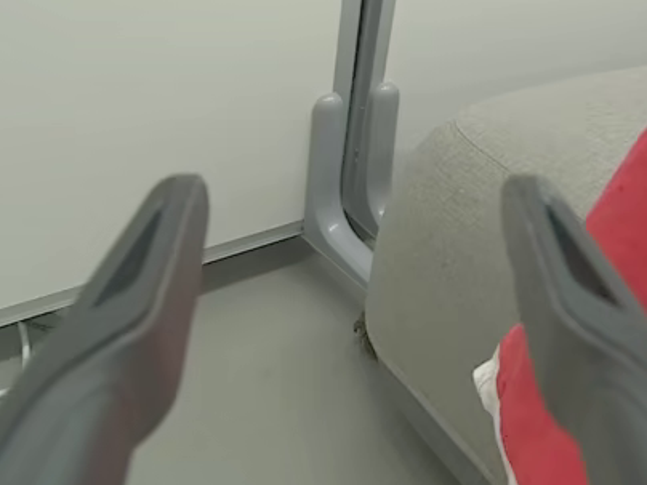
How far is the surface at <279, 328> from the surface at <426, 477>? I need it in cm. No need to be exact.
roughly 24 cm

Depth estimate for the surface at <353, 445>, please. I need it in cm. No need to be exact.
roughly 77 cm

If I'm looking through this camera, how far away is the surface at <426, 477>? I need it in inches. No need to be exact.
roughly 29 in

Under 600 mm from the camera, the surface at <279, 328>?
no

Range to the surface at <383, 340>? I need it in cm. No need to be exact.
roughly 69 cm

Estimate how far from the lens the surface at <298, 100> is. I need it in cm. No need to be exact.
roughly 84 cm

